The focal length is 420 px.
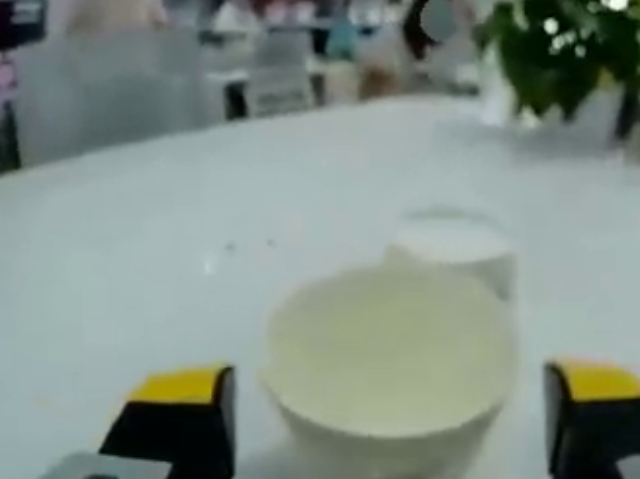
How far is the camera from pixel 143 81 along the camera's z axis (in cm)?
79.9

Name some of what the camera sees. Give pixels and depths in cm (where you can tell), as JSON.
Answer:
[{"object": "upright white paper cup", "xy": [390, 366], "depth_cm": 10.8}, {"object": "white table", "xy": [4, 298]}, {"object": "potted green plant", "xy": [572, 55], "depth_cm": 48.1}]

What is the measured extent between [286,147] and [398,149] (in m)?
0.183

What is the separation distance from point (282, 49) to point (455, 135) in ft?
7.767

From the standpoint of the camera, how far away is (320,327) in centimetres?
12.5

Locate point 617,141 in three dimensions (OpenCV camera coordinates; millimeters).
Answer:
(516, -161, 578)

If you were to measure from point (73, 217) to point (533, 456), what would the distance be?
1.636 ft

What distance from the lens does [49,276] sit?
1.041 ft

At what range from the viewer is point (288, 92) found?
2.729 metres

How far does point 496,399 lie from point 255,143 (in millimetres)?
677

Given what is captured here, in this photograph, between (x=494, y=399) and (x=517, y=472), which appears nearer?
(x=494, y=399)

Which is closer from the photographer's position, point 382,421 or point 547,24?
point 382,421

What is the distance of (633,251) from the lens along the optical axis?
0.281 m

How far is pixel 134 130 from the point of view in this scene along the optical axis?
0.805 m

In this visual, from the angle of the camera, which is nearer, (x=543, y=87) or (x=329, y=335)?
(x=329, y=335)

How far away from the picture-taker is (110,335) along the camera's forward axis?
24.8cm

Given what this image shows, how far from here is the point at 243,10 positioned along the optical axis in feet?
14.315

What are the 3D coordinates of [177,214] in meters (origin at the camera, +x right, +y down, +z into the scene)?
(-0.155, -0.024, 0.434)
